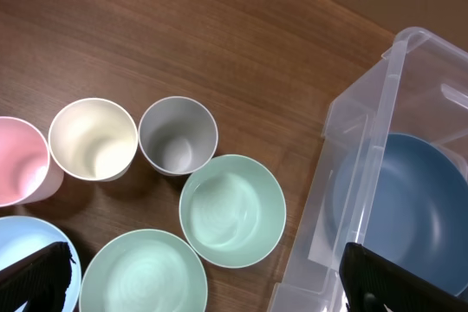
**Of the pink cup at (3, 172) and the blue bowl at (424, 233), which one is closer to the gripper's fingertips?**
the pink cup

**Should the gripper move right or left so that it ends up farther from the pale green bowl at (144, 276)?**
right

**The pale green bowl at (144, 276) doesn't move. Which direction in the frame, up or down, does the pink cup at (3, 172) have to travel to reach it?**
down

